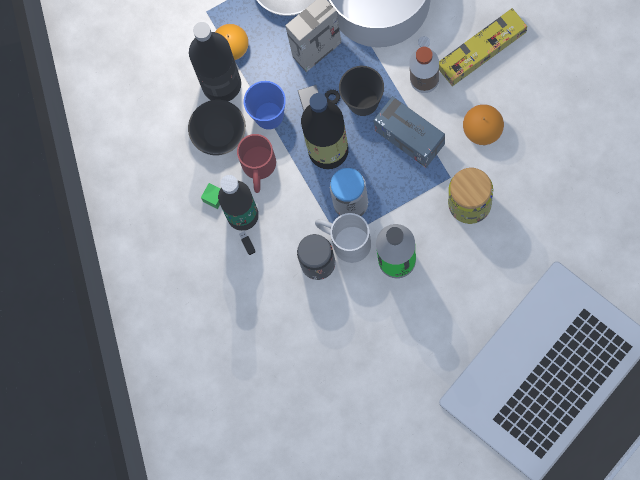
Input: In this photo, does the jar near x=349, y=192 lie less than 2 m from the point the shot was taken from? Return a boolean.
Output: false
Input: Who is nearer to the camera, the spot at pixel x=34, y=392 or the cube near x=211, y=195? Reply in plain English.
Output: The cube near x=211, y=195 is in front.
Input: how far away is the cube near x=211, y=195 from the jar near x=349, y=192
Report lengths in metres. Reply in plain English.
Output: Around 0.29 m, point to point.
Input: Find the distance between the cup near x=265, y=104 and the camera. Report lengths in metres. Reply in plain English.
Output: Around 3.44 m.
